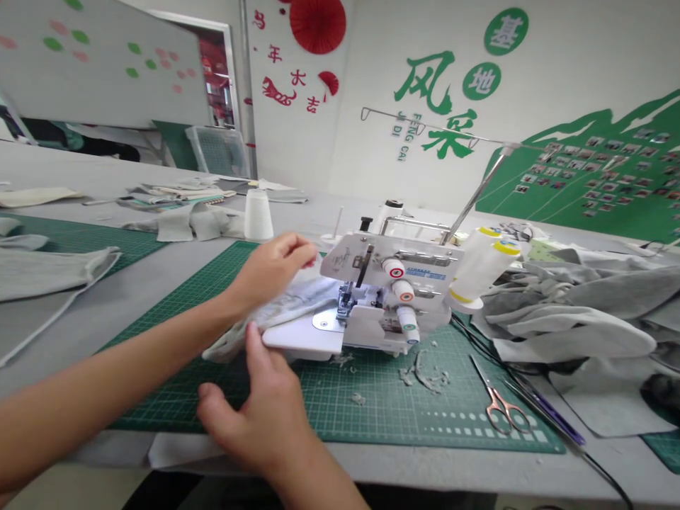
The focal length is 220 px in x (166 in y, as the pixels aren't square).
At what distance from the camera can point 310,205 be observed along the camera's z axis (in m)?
3.606

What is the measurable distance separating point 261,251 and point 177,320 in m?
0.106

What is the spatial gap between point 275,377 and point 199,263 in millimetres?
411

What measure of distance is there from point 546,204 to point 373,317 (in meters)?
4.290

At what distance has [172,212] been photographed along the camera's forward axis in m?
0.632

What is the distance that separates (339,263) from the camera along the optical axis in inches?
10.42

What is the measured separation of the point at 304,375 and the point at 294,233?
0.256 metres

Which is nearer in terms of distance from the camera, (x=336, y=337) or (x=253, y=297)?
(x=253, y=297)

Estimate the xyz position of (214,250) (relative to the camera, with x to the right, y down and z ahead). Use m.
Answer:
(-0.309, -0.016, 0.581)

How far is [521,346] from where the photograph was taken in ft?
1.163

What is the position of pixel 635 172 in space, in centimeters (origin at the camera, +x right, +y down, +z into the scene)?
(382.7, -141.9, 245.3)

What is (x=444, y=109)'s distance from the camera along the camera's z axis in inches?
85.66

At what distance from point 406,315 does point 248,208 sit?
0.504 meters

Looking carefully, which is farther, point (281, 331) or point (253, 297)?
point (281, 331)

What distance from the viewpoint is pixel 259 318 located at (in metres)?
0.272

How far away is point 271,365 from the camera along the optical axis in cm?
23.1

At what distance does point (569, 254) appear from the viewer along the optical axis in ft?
1.581

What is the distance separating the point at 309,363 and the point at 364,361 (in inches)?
3.26

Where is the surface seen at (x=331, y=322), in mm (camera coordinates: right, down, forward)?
(-10, 111, 277)

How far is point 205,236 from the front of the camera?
2.055 feet
